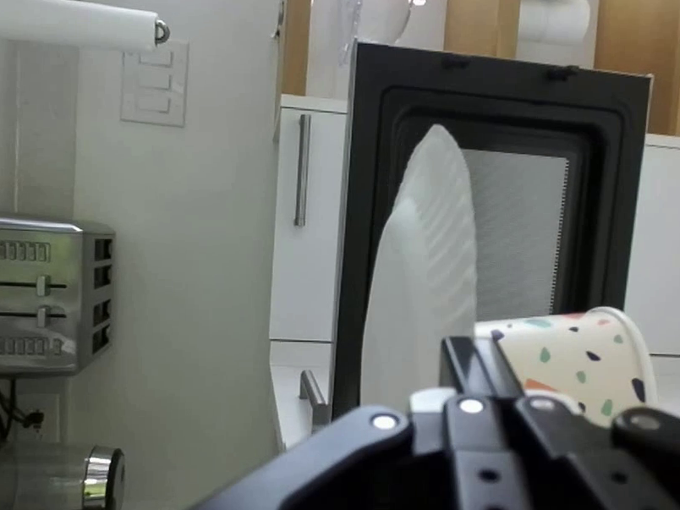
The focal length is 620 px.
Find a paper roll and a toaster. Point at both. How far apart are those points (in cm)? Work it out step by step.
Paper roll: at (79, 31), depth ≈ 92.7 cm
Toaster: at (33, 264), depth ≈ 94.3 cm
Offset across the image ≈ 35.5 cm
Depth offset = 94.3 − 92.7 = 1.6 cm
Distance = √(offset across the image² + depth offset²) = √(35.5² + 1.6²) = 35.5 cm
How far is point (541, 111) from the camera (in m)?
0.52
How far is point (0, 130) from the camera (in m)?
1.10
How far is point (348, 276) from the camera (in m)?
0.51
